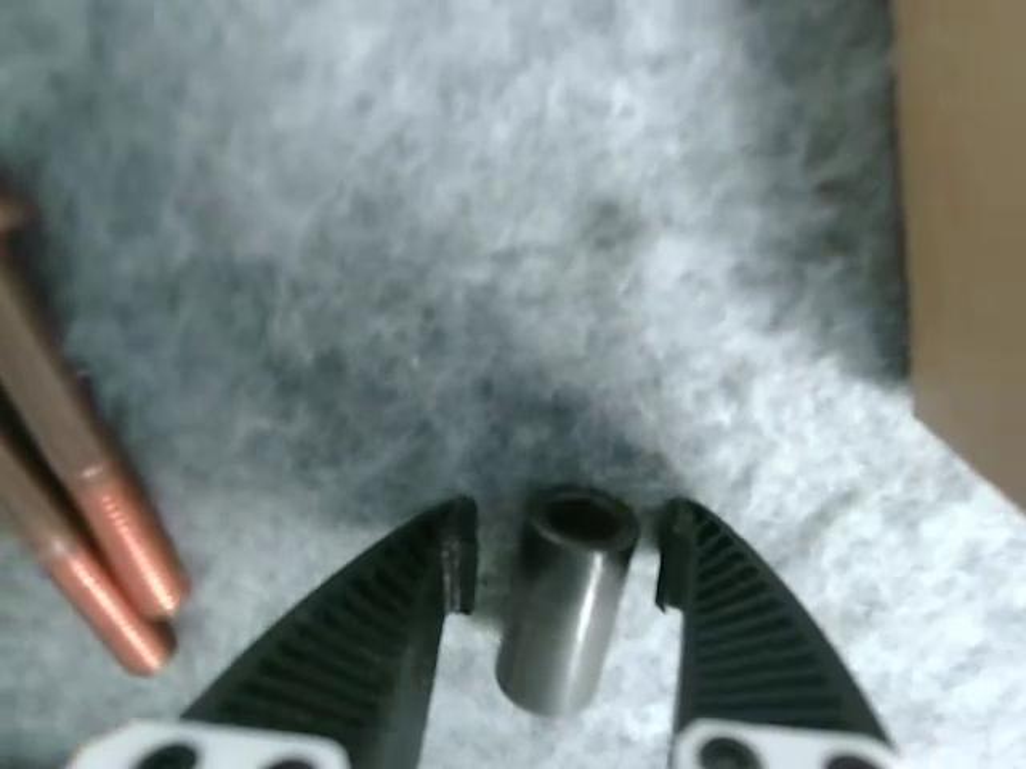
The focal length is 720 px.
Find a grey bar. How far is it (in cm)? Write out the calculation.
Pixel: (579, 537)
Endpoints: (532, 712), (592, 491)
Apparent span = √((592 − 532)² + (712 − 491)²) = 229 px
Real span ≈ 3.5 cm
Distance = focal length × real span ÷ apparent span = 720 × 3.5 ÷ 229 = 11.0 cm
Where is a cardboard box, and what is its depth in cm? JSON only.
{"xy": [959, 47], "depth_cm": 7.6}
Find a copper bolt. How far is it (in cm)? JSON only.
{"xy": [140, 644], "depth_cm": 12.4}
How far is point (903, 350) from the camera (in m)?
0.107
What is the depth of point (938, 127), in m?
0.084
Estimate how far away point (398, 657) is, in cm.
9.0
